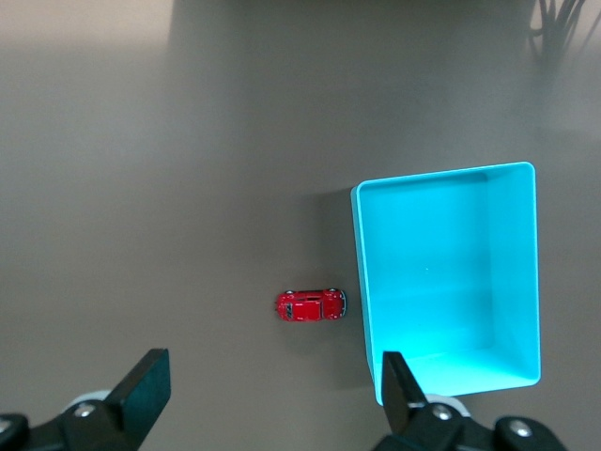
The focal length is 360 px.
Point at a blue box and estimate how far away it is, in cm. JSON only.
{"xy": [445, 240], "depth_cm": 57.8}
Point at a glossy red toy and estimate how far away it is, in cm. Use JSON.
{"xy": [317, 304], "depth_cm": 54.7}
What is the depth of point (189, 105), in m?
0.539
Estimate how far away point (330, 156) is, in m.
0.556
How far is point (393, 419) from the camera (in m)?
0.126
